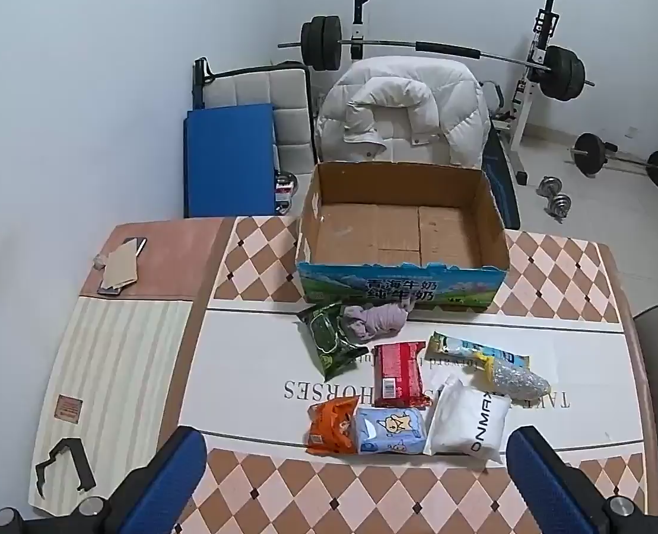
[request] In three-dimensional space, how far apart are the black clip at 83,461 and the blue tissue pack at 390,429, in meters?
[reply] 0.525 m
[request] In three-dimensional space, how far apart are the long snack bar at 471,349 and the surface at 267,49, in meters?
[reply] 1.845 m
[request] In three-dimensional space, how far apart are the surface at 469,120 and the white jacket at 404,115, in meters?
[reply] 0.217 m
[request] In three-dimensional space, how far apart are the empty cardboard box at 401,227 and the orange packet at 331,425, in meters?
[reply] 0.404 m
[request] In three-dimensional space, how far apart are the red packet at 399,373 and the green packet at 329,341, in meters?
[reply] 0.114 m
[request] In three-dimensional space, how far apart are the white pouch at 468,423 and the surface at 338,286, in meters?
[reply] 0.284 m
